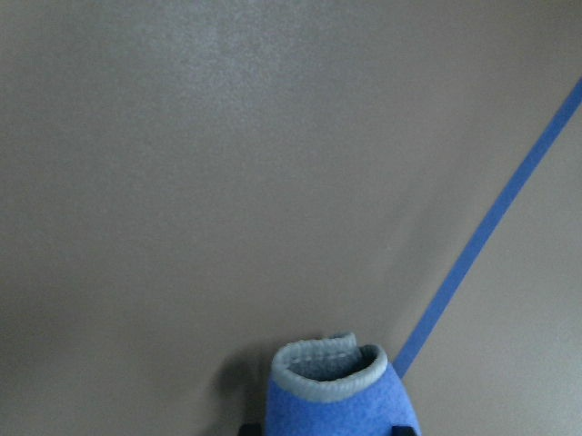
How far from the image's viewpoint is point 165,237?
0.142m

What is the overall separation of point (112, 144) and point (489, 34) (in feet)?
0.568

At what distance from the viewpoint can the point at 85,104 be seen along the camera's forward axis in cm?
12.7

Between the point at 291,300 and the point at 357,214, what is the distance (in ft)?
0.146

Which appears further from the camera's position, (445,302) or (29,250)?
(445,302)

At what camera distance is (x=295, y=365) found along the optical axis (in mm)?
148

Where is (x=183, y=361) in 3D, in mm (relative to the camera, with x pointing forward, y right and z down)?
(149, -39, 51)

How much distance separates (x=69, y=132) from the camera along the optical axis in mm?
126

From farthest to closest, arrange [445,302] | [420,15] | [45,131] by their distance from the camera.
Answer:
[445,302], [420,15], [45,131]

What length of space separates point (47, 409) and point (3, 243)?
0.178ft

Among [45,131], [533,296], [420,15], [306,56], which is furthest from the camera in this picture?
[533,296]

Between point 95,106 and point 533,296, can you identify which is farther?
point 533,296

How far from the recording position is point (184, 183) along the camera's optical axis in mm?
142

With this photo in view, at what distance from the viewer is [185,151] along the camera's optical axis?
0.141 metres

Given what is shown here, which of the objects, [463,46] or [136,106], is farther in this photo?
[463,46]

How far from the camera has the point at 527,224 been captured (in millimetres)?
222

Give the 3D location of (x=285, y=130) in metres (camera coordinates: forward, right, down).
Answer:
(0.156, -0.003, -0.032)

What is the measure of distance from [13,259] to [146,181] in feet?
0.146

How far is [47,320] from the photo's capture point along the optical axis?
129mm

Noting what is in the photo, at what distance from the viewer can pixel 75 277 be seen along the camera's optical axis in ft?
0.430

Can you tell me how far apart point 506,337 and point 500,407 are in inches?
1.58

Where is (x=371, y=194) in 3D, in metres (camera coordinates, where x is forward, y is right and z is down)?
(0.176, 0.033, -0.009)

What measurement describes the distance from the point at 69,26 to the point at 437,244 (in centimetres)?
16.7
